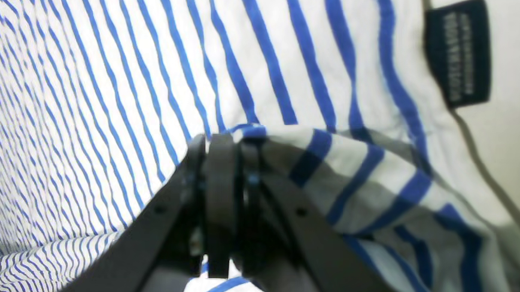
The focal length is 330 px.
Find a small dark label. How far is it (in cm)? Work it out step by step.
Pixel: (458, 44)
Edges: (453, 5), (464, 105)
Apparent size = sqrt((464 - 453)^2 + (105 - 5)^2) = 101 px
Physical size ≈ 3.1 cm
Depth = focal length * physical size / apparent size = 330 * 3.1 / 101 = 10.1 cm
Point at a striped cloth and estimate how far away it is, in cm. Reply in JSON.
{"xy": [112, 63], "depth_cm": 21.9}
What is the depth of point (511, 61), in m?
0.095
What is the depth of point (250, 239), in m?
0.097
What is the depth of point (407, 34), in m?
0.110
